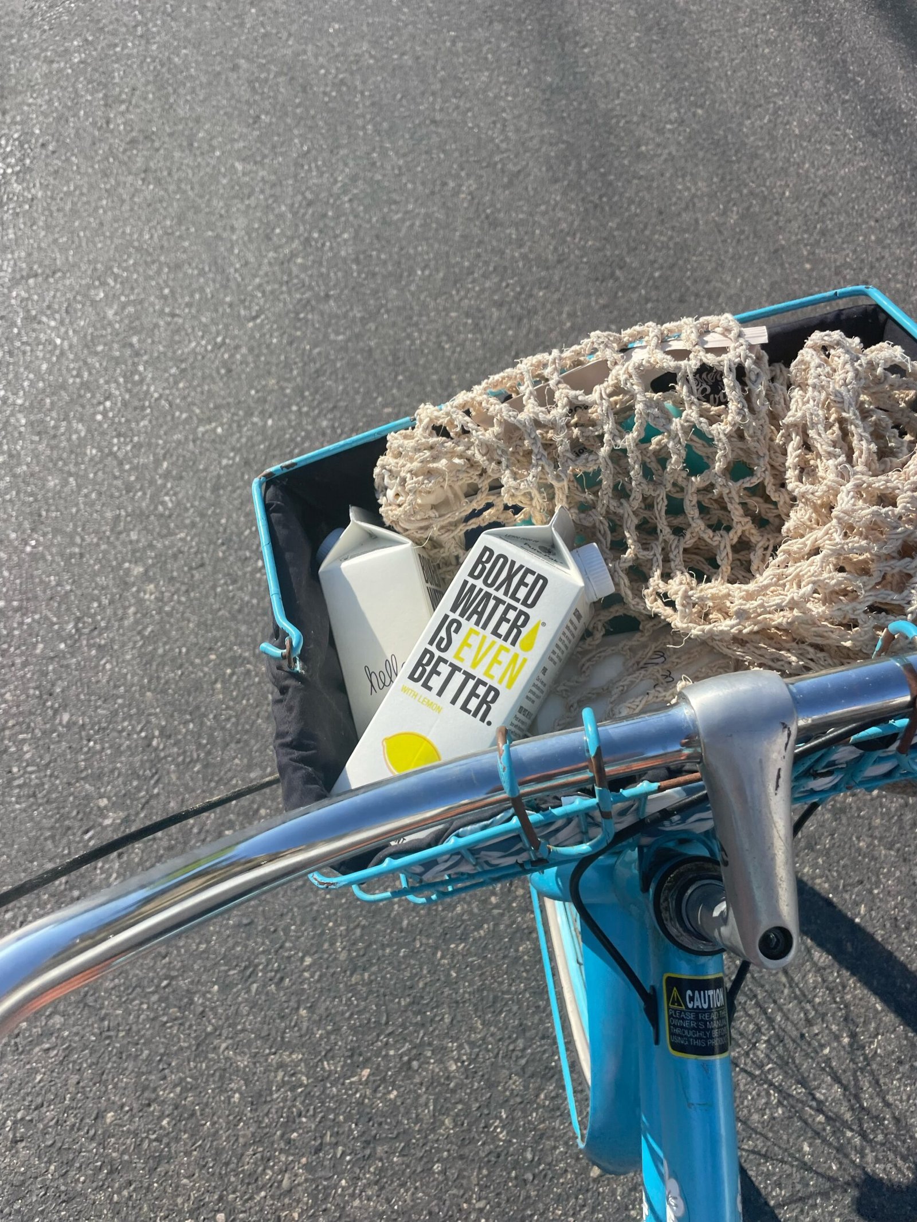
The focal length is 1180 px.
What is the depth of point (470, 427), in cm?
62.1
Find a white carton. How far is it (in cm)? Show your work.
Pixel: (486, 649)
Opposite edges: (341, 791), (588, 544)
Span in pixels = √((588 - 341)² + (791 - 544)²) = 349 px
Actual span ≈ 17.5 cm
Depth = focal length × actual span / span in pixels = 1180 × 17.5 / 349 = 59.2 cm
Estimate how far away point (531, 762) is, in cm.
45.1
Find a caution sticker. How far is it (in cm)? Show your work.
Pixel: (696, 1016)
Opposite edges: (689, 977), (704, 1059)
Span in pixels = √((704 - 689)² + (1059 - 977)²) = 83 px
Actual span ≈ 4.2 cm
Depth = focal length × actual span / span in pixels = 1180 × 4.2 / 83 = 59.7 cm
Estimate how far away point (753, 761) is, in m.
0.425
